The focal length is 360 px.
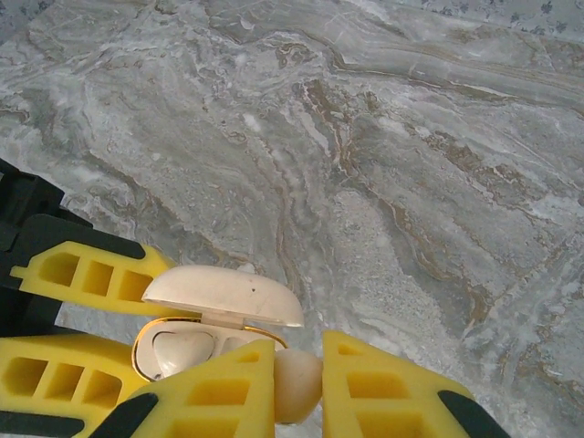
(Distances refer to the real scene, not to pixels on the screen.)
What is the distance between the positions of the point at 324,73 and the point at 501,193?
241 millimetres

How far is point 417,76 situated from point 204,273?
39.5cm

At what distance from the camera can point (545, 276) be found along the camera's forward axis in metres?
0.296

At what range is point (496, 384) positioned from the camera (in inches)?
10.41

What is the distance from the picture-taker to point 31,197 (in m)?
0.142

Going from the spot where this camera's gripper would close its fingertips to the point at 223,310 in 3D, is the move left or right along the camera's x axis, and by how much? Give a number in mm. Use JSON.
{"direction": "left", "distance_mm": 22}

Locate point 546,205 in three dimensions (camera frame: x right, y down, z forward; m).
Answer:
(0.233, -0.013, 0.325)

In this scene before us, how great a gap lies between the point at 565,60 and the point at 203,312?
489mm

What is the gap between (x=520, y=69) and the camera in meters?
0.403

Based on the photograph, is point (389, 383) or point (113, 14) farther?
point (113, 14)

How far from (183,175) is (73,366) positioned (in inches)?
11.25

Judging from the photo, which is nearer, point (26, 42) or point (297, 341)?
point (297, 341)

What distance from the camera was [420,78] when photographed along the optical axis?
0.412 m

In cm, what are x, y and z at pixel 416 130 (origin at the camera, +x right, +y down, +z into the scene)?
(13.1, -9.4, 37.8)

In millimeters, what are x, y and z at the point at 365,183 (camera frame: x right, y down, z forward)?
(72, -35, 355)

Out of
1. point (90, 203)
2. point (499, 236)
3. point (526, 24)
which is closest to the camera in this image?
point (499, 236)

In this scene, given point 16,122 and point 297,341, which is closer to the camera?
point 297,341

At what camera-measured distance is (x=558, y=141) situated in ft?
1.161

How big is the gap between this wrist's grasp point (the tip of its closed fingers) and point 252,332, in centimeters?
3.5

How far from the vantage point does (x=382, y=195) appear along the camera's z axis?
0.347m

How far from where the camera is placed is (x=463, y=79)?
405 mm

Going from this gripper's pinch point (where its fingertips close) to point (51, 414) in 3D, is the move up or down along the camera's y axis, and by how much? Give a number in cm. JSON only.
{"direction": "down", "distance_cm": 2.6}

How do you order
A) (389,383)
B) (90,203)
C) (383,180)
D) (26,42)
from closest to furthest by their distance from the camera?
(389,383)
(383,180)
(90,203)
(26,42)

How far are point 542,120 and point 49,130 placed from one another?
566mm

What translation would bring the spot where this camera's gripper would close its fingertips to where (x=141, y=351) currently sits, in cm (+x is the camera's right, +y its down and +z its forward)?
(-5.0, 0.7, 2.1)

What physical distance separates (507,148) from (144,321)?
387 millimetres

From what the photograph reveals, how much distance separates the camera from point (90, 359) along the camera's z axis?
4.59 inches
